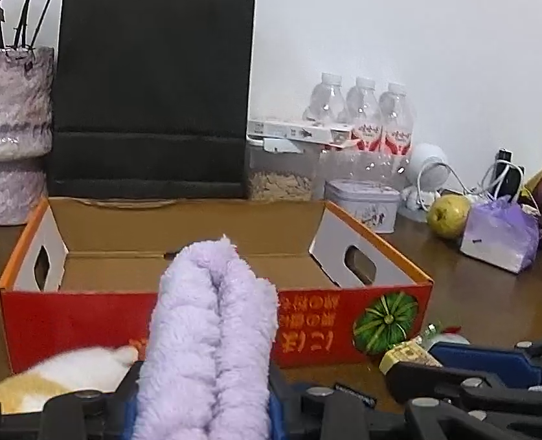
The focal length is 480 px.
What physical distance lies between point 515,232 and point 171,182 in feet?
1.57

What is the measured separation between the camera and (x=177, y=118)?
0.61 meters

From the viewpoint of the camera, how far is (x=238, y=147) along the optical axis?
2.085 feet

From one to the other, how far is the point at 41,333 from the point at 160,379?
222mm

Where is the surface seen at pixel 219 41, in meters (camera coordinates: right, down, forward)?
(-0.061, -0.229, 0.587)

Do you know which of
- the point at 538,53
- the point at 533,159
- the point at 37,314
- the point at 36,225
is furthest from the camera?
the point at 533,159

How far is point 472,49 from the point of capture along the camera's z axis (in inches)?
32.16

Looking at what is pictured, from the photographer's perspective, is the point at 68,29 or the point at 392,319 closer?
the point at 392,319

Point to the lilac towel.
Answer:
[208, 373]

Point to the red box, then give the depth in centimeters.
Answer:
(83, 320), 29.8 centimeters

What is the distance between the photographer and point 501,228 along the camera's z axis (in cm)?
62.6

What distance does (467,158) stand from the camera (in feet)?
2.90

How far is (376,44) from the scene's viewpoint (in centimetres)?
76.4

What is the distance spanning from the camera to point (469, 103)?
0.85 metres

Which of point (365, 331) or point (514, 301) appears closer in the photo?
point (365, 331)

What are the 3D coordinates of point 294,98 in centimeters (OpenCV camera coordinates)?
(4.0, -19.4, 75.6)

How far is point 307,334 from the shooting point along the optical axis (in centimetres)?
35.3

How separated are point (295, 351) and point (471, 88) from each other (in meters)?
0.70

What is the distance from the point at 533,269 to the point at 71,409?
70.7 centimetres
